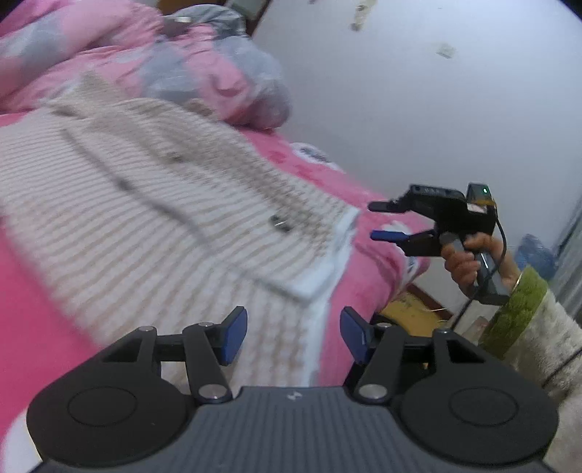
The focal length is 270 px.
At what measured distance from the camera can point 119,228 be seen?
0.654ft

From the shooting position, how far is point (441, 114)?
3.860 ft

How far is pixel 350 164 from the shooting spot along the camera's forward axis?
151.7cm

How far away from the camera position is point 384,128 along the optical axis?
53.60 inches

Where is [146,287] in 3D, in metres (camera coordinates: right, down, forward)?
(-0.103, 0.027, 0.170)

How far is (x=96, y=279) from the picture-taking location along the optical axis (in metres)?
0.15

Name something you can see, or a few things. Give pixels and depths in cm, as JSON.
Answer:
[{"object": "pink bed sheet", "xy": [371, 265], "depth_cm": 36.9}, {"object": "beige-and-white striped sweater", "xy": [153, 204], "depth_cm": 24.7}, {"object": "heaped pink-and-grey quilt", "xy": [174, 65], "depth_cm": 52.5}]

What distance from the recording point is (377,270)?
369 millimetres

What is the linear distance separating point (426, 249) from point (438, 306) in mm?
1390

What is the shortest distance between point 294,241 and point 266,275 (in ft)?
0.22

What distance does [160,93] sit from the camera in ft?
1.62

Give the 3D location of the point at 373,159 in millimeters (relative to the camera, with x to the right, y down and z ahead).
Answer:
(461, -509, 1443)

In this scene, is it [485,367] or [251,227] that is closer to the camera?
[485,367]

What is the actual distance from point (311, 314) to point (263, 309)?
4.5cm

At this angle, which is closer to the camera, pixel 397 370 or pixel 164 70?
pixel 397 370

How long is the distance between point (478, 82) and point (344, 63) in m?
0.81

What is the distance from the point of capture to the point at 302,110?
157.4cm

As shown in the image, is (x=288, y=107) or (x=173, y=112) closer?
(x=173, y=112)
